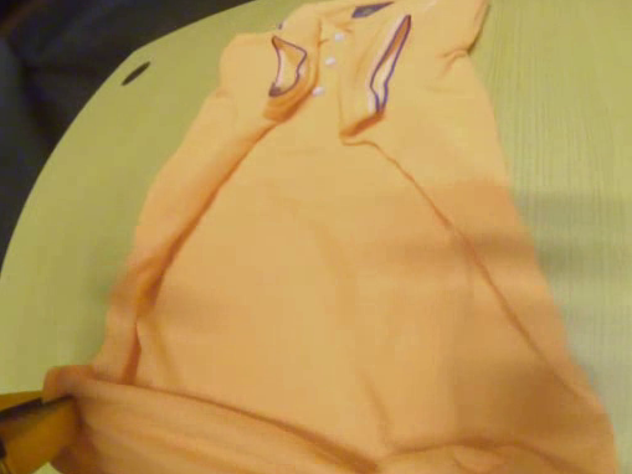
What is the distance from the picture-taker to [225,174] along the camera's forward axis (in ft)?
0.92

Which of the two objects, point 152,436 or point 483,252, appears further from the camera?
point 152,436

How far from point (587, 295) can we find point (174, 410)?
0.797 ft

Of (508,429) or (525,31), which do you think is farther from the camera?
(525,31)

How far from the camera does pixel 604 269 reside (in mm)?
156

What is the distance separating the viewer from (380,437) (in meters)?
0.16

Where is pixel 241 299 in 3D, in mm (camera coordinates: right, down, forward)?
(-44, 37, 224)

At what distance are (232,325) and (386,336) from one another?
91mm

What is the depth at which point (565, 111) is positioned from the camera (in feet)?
0.70

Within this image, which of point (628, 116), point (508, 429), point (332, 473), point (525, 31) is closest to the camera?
point (508, 429)

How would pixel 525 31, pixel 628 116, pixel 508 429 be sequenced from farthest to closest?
1. pixel 525 31
2. pixel 628 116
3. pixel 508 429

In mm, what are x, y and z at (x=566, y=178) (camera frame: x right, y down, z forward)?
(134, -44, 190)

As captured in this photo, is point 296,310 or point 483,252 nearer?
point 483,252

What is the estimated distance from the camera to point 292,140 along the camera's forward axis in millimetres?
278

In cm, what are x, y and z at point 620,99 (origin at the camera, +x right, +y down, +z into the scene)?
(19.0, -12.5, 20.5)

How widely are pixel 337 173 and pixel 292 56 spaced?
6.84 inches

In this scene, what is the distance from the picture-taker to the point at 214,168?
279 mm

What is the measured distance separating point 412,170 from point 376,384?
0.431 ft

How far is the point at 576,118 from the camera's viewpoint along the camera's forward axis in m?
0.21

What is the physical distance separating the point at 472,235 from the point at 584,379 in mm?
96

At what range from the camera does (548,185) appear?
19.2 cm

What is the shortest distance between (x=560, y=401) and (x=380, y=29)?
358 millimetres

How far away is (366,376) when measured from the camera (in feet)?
0.58
